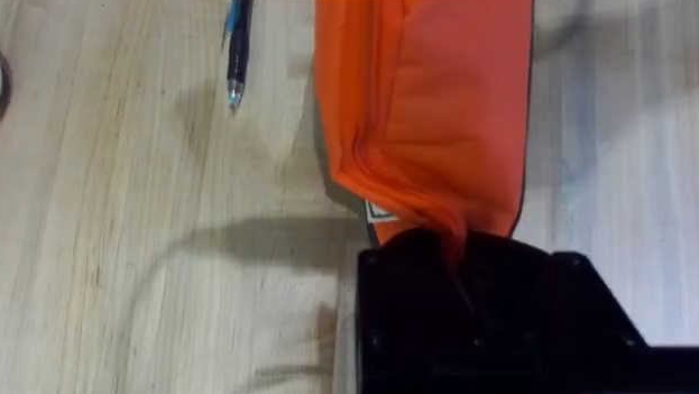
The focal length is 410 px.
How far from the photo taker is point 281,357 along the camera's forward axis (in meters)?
0.240

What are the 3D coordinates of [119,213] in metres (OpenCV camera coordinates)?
(-0.142, 0.010, 0.251)

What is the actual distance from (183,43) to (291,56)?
72 millimetres

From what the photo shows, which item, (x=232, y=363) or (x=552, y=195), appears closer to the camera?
(x=232, y=363)

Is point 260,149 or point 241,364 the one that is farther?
point 260,149

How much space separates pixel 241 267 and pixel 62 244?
11.0 cm

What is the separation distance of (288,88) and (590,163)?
203mm

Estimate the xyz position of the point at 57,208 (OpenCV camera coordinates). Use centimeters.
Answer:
(-18.0, 0.7, 25.1)

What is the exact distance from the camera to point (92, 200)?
25.2 cm

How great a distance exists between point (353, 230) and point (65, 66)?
21.6 cm

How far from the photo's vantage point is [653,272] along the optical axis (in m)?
0.256

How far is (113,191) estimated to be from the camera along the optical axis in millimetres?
253

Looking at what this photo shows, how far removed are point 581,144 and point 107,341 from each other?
1.047 ft

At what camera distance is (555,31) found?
28.2cm

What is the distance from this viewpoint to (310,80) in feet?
0.886

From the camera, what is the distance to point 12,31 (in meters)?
0.269

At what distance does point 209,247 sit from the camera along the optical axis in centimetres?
24.9

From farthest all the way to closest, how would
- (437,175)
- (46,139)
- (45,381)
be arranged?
(46,139) → (45,381) → (437,175)

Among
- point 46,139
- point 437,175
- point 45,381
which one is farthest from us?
point 46,139

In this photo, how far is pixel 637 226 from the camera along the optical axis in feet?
0.854

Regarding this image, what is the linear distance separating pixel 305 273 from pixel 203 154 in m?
0.099

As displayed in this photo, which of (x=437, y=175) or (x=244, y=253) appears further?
(x=244, y=253)

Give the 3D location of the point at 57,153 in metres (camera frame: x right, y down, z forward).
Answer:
(-0.183, -0.027, 0.256)
